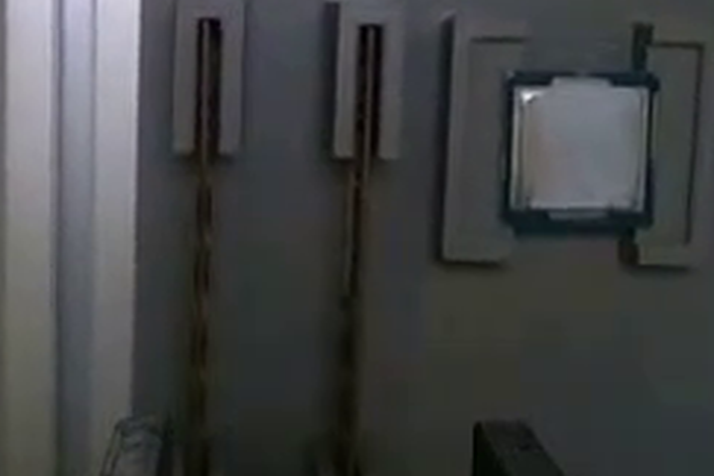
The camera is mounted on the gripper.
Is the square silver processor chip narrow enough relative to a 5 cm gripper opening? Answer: yes
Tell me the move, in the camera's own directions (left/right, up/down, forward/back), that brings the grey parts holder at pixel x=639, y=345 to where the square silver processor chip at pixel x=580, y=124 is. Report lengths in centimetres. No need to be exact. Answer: 2 cm to the left, 5 cm up, 2 cm back
